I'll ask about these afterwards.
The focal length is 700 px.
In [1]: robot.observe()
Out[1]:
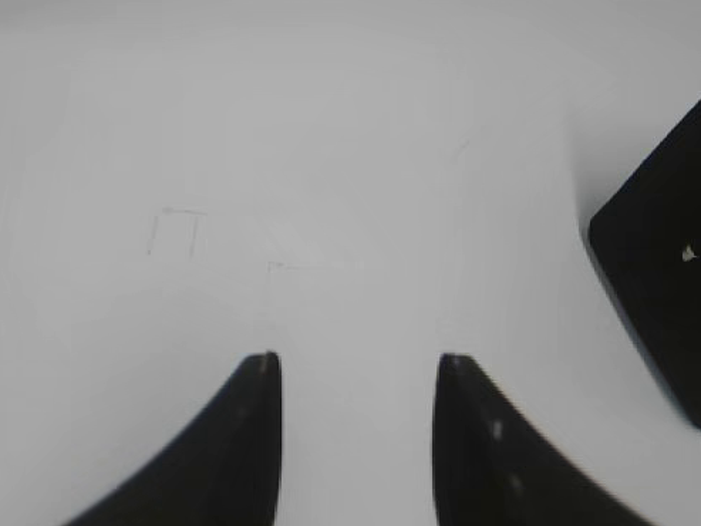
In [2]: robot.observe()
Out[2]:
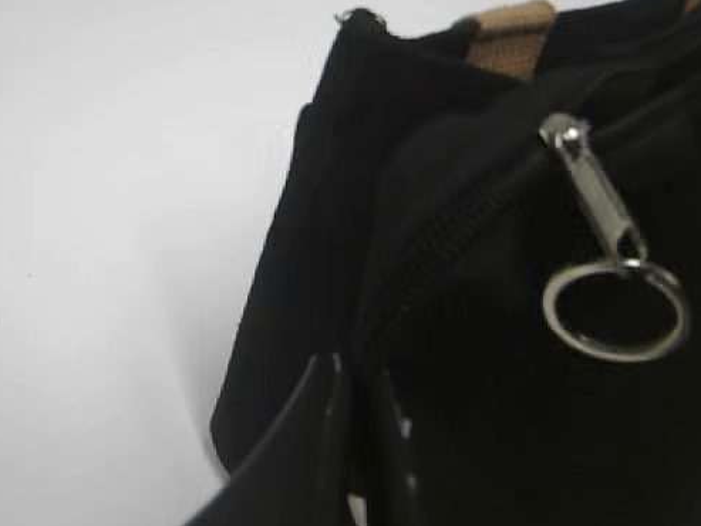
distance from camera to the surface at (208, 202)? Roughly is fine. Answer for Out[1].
38 centimeters.
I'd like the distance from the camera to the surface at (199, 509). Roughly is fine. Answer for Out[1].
7 centimeters.
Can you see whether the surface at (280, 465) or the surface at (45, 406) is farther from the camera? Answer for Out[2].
The surface at (45, 406).
